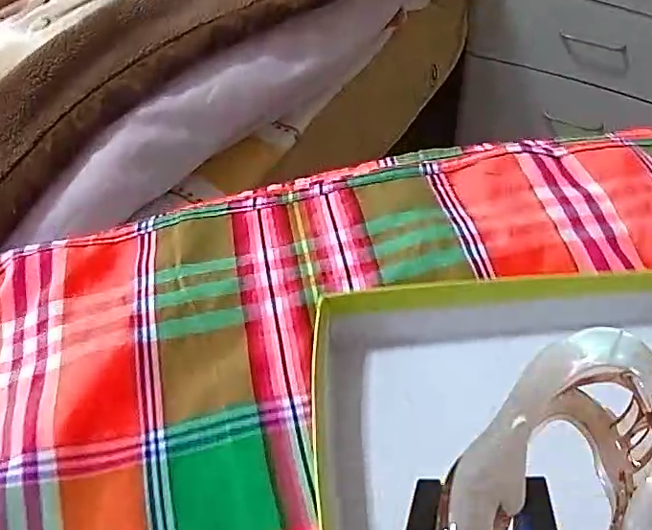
Identify whichever of the red-green plaid cloth at pixel (103, 452) and pixel (31, 247) lies farther from the camera. Of the two, the red-green plaid cloth at pixel (103, 452) and pixel (31, 247), the farther is pixel (31, 247).
Identify whichever of pixel (260, 149) and pixel (140, 351) lies farther from the camera. Of the two, pixel (260, 149) and pixel (140, 351), the farther is pixel (260, 149).
Identify whichever of pixel (610, 252) and pixel (239, 6) lies farther from the camera. Of the two, pixel (610, 252) and pixel (239, 6), the farther is pixel (239, 6).
